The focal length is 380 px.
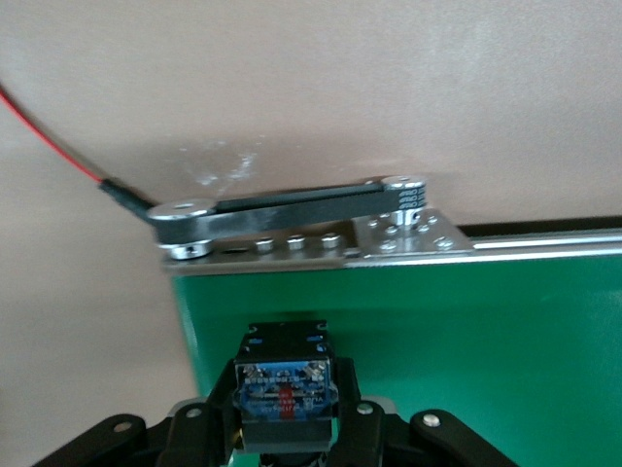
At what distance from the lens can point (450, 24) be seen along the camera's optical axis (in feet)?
0.611

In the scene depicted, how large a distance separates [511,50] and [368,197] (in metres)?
0.108

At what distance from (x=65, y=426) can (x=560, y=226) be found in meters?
0.373

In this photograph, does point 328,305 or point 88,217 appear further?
point 88,217

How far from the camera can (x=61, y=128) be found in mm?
209

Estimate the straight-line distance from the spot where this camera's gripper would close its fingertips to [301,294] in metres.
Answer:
0.038

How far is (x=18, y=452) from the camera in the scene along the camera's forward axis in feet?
0.968

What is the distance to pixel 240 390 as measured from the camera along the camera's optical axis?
137mm

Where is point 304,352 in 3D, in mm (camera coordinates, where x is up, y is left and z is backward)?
(-43, 4, -141)

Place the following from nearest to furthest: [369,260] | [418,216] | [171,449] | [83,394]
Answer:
[171,449] < [369,260] < [418,216] < [83,394]

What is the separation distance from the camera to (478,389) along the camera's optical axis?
178 mm

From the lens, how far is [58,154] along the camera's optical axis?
8.42 inches

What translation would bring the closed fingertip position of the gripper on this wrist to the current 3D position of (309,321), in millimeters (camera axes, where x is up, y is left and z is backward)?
(25, -8, -4)

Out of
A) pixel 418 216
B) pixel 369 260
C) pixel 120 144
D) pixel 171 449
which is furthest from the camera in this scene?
pixel 120 144

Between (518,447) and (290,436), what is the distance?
12.6cm

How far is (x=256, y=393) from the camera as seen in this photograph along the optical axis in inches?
5.39

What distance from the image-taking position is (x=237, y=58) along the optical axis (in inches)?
7.65

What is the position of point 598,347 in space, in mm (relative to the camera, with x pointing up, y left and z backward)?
(-50, -129, -169)

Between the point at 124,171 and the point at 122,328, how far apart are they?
108 mm

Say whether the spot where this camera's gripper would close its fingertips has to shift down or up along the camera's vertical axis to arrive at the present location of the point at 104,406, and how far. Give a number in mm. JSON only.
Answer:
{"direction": "down", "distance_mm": 63}

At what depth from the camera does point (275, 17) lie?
18.7cm

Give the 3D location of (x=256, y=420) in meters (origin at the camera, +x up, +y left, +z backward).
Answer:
(-0.067, 0.021, -0.137)

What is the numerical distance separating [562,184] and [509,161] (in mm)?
34

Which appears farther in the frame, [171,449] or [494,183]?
[494,183]

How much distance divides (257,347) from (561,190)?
0.622 feet

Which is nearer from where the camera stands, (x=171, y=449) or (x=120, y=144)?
(x=171, y=449)

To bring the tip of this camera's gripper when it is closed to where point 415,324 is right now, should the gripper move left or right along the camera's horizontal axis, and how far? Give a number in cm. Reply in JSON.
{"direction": "right", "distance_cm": 5.6}
